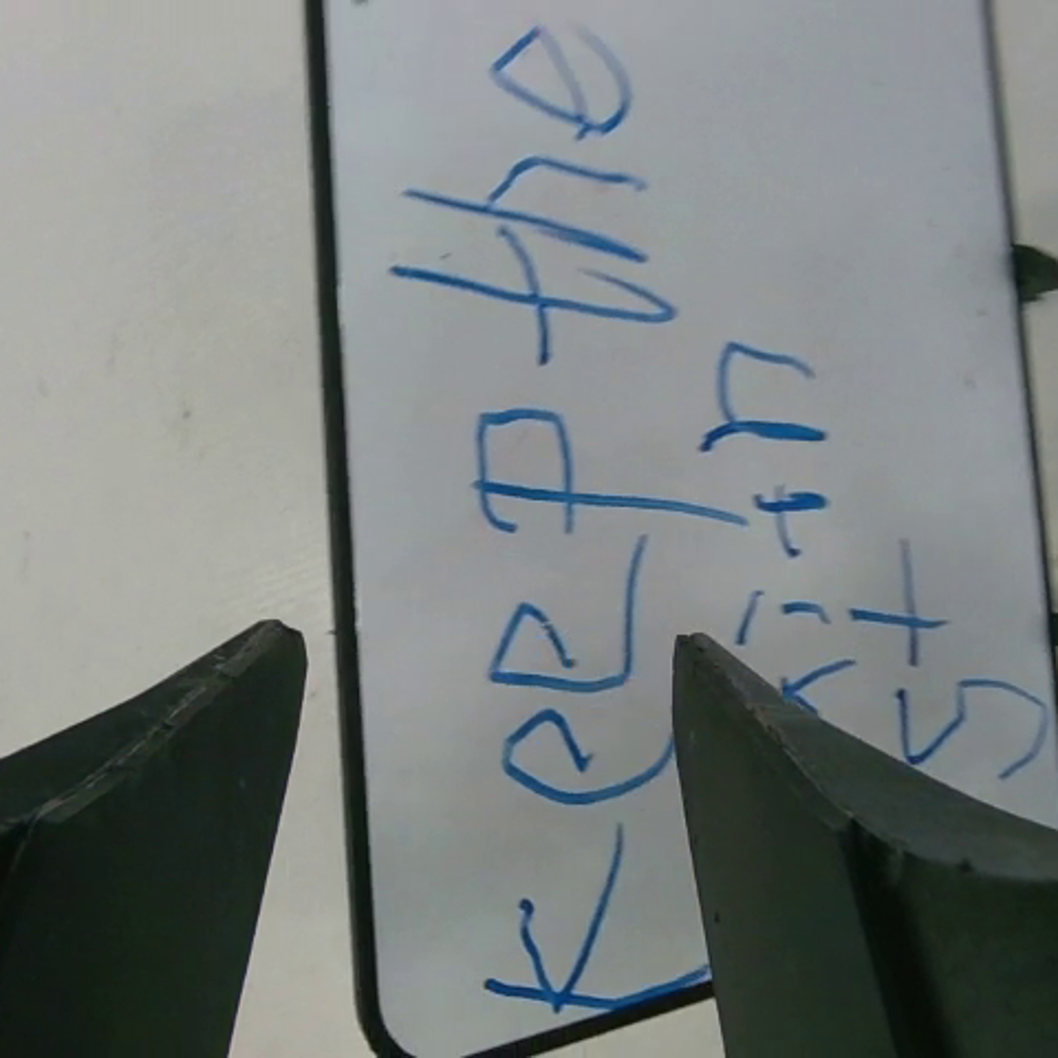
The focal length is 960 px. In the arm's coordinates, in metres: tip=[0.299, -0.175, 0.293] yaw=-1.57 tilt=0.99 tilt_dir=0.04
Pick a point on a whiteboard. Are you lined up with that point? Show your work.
Whiteboard: at (677, 340)
Where the gripper would land if it went straight down: (525, 644)
Gap right in the picture ≈ 0.047 m
Gap up in the picture ≈ 0.098 m
Picture right, in the arm's axes = (cos(yaw), sin(yaw)) = (cos(-1.57), sin(-1.57)) = (0.001, -1.000)
Picture up, in the arm's axes = (-sin(yaw), cos(yaw)) = (1.000, 0.001)
Move = gap right * picture right + gap up * picture up = 0.047 * (0.001, -1.000) + 0.098 * (1.000, 0.001) = (0.098, -0.047) m
New position = tip + move = (0.299, -0.175) + (0.098, -0.047) = (0.397, -0.222) m
Length of the move = sqrt(0.098^2 + (-0.047)^2) = 0.109 m
Lined up (within 0.02 m)? 0.109 >= 0.02, so no
